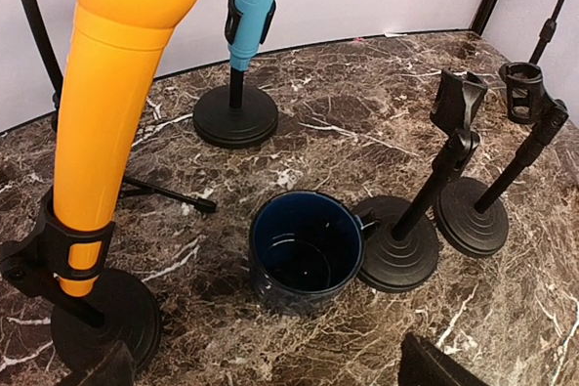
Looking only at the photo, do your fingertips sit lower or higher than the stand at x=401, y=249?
lower

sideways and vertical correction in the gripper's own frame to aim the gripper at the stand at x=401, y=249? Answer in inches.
5.6 in to the right, 3.9 in down

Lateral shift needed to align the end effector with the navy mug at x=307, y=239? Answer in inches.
1.7 in to the right

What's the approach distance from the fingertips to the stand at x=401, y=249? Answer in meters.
0.199 m

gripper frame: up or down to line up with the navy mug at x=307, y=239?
down

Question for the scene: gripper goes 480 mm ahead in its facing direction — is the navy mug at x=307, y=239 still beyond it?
no

